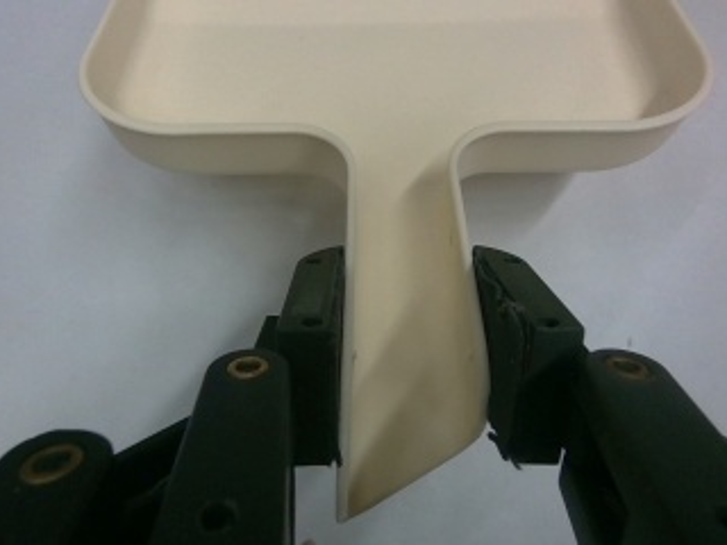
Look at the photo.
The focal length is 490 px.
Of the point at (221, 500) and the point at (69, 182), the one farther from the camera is the point at (69, 182).
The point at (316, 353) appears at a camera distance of 3.0 inches.
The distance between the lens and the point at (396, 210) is 5.2 inches.
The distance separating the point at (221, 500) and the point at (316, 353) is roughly 1.1 inches.
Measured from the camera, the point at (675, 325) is 6.4 inches away.
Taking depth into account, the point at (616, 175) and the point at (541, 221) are 1.3 inches apart.
